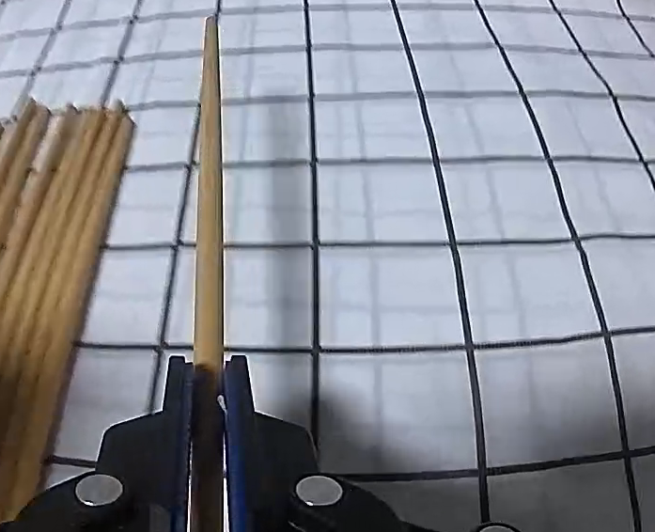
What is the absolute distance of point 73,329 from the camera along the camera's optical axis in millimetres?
172

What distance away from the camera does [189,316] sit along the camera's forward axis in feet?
0.579

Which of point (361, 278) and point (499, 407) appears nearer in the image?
point (499, 407)

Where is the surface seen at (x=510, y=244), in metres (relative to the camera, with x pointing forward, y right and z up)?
(0.193, 0.064, 0.007)

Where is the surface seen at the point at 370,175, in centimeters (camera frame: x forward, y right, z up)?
(21.2, 1.6, 3.3)

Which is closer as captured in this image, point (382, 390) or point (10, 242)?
point (382, 390)

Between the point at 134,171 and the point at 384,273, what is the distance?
0.104 metres

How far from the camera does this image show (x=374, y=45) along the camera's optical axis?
0.859ft

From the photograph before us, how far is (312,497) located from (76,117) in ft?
0.694

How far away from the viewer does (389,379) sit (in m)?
0.166

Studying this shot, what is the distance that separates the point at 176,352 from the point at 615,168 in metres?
0.182

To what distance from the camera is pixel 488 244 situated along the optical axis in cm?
19.3

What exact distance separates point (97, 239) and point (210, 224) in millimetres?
70

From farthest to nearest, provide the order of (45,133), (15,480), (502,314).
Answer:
(45,133)
(502,314)
(15,480)

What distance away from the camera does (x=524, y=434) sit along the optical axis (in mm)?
155

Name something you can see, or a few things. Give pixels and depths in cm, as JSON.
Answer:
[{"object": "checked cloth", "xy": [483, 168], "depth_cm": 21.4}]

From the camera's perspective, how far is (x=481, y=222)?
0.653 feet

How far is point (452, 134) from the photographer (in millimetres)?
225
